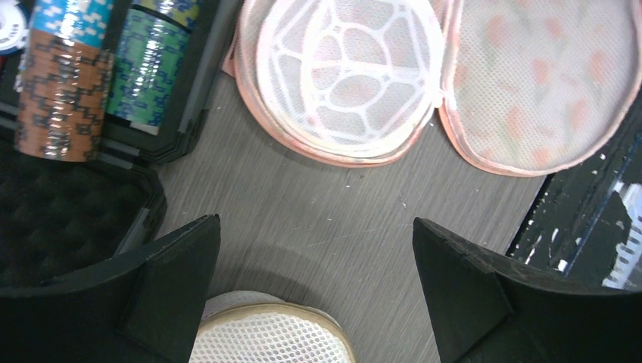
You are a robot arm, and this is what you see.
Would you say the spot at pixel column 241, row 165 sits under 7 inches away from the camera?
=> No
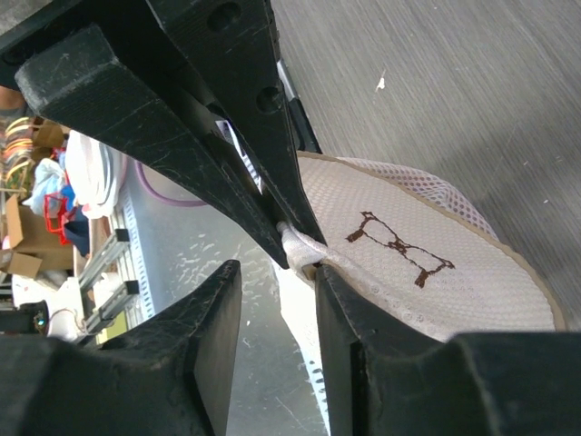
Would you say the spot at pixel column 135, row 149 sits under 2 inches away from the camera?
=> No
